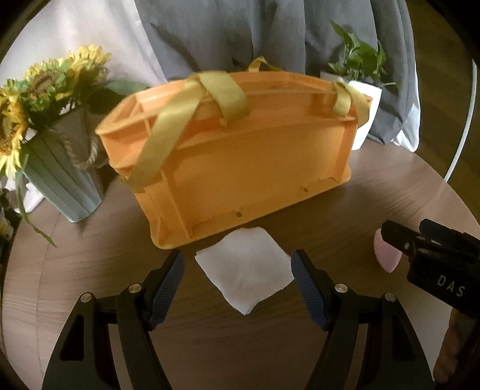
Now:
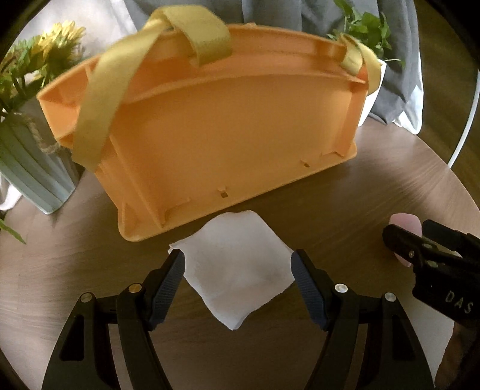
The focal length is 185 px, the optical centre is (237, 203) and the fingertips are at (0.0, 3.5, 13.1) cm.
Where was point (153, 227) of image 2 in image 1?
[183, 238]
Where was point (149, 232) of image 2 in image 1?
[179, 241]
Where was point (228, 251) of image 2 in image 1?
[241, 258]
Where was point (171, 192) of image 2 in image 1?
[198, 211]
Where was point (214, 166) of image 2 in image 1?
[232, 192]
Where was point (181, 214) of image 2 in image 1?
[205, 229]
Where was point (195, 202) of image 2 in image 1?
[216, 220]
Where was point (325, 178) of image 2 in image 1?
[322, 200]
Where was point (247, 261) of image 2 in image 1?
[256, 265]
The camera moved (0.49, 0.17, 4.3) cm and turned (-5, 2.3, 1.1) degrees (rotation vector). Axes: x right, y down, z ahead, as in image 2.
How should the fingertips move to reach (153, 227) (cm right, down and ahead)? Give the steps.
In image 1: (183, 238)
Lens distortion: too large to triangulate
Estimated depth ≈ 13.7 cm
Right of the camera ≈ -6.8 cm
Down from the camera ≈ 1.9 cm
From the fingertips = (right, down, depth) − fingertips = (-6.8, 1.9, 13.7) − (0.0, 3.5, 13.1) = (-6.8, -1.6, 0.6) cm
Would closing now pinch that exact spot? no
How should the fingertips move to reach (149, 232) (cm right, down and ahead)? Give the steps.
In image 1: (179, 241)
Lens distortion: too large to triangulate
Estimated depth ≈ 13.5 cm
Right of the camera ≈ -7.0 cm
Down from the camera ≈ 2.3 cm
From the fingertips = (right, down, depth) − fingertips = (-7.0, 2.3, 13.5) − (0.0, 3.5, 13.1) = (-7.0, -1.2, 0.4) cm
Would closing now pinch that exact spot? no
